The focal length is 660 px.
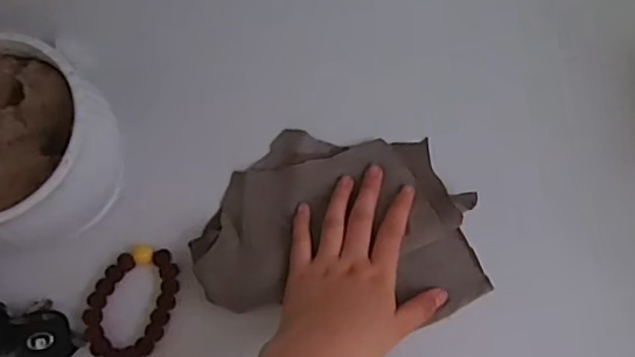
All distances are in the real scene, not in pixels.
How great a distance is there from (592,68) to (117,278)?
1.333 feet

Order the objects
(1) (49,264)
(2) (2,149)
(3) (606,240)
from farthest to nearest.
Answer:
(1) (49,264), (3) (606,240), (2) (2,149)

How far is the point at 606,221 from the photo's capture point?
0.498 m

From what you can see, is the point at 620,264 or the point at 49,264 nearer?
the point at 620,264

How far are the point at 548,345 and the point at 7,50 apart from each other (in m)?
0.447

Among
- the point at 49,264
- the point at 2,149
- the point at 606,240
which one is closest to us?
the point at 2,149

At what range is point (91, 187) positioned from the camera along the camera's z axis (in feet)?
1.494

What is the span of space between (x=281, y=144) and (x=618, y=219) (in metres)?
0.263

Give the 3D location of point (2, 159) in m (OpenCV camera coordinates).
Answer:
(-0.208, -0.013, 0.450)

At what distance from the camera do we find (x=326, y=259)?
46.2 cm

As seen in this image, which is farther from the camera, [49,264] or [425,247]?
[49,264]

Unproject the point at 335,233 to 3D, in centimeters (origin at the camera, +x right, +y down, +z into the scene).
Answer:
(1.3, 3.9, 47.1)

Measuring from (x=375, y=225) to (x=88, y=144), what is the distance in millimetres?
201

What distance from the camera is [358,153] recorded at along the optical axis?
505mm

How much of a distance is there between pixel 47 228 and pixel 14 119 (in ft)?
0.263

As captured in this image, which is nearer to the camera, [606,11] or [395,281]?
[395,281]

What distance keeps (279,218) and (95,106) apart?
149mm

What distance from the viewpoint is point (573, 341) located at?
0.501m

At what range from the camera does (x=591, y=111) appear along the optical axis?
1.716 ft

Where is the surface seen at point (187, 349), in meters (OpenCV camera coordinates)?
(-0.094, 0.124, 0.486)

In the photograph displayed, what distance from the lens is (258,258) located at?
18.83 inches

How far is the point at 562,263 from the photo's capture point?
1.685 feet

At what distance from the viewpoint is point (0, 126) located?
0.456m
